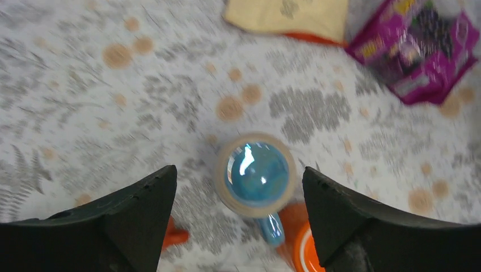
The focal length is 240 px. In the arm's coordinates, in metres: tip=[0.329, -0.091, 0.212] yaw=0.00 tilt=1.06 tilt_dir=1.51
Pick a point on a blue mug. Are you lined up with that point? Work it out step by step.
Blue mug: at (254, 179)
Where the gripper would land if lowered vertically: (229, 174)
Gap right in the image ≈ 0.024 m
Gap up in the image ≈ -0.005 m
Image right, in the arm's axes = (cos(yaw), sin(yaw)) = (cos(0.00), sin(0.00)) = (1.000, 0.000)
Image up, in the arm's axes = (-sin(yaw), cos(yaw)) = (0.000, 1.000)
Move = gap right × image right + gap up × image up = 0.024 × (1.000, 0.000) + (-0.005) × (0.000, 1.000) = (0.024, -0.005) m
Goal = tip + move = (0.329, -0.091) + (0.024, -0.005) = (0.353, -0.096) m
Length of the move = √(0.024² + (-0.005)²) = 0.025 m
Lined up (within 0.02 m)? 0.025 ≥ 0.02, so no
